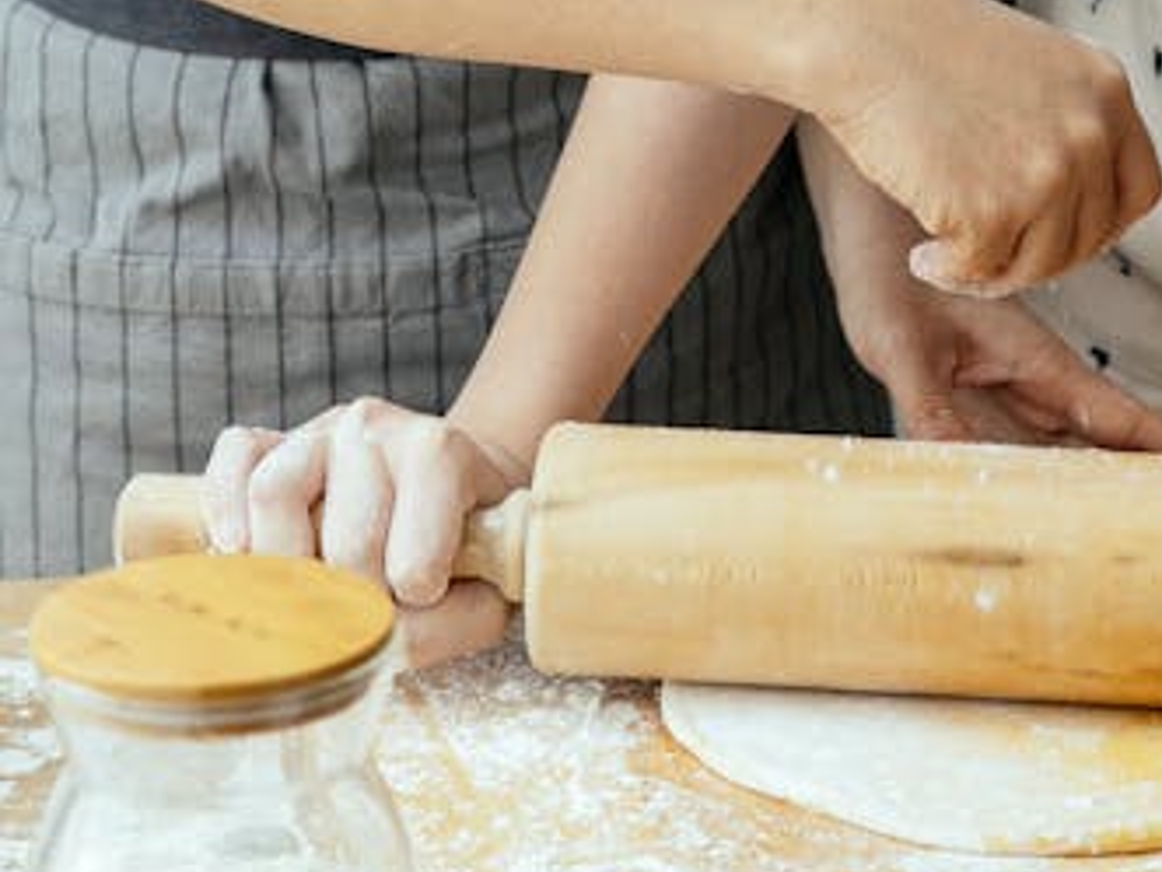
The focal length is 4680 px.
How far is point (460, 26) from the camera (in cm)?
128.6
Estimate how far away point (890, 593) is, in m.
1.264
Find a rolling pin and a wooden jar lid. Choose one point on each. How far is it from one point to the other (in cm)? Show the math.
Rolling pin: at (1041, 576), depth ≈ 126.5 cm
Wooden jar lid: at (208, 628), depth ≈ 102.1 cm
Offset across the image ≈ 19.1 cm
Depth offset = 126.5 - 102.1 = 24.4 cm
Straight-line distance = √(offset across the image² + depth offset²) = √(19.1² + 24.4²) = 31.0 cm
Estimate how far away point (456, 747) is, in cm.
127.0
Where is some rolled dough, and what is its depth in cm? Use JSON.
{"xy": [999, 765], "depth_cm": 126.0}
